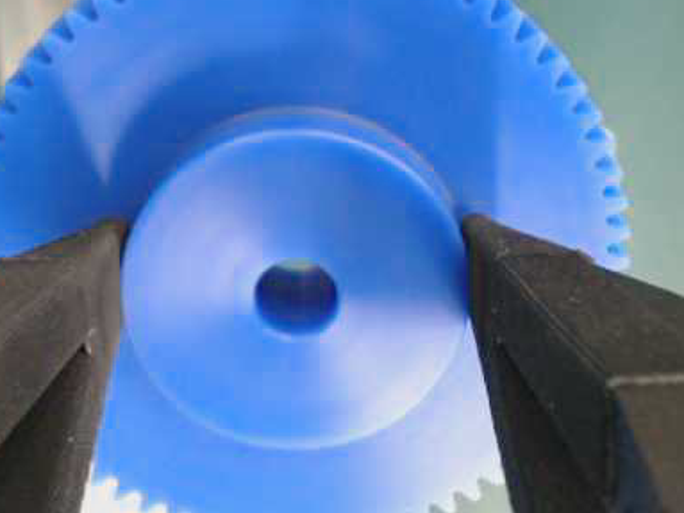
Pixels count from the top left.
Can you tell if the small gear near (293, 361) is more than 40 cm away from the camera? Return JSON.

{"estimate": false}

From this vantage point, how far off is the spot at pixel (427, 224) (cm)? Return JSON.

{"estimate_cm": 15.7}

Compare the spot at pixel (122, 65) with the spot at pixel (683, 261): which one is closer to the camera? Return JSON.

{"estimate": "spot at pixel (122, 65)"}

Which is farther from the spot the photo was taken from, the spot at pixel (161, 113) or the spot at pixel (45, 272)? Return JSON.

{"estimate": "spot at pixel (161, 113)"}

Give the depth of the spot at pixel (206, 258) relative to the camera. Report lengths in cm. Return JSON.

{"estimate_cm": 15.9}

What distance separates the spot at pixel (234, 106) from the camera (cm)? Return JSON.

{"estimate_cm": 16.7}

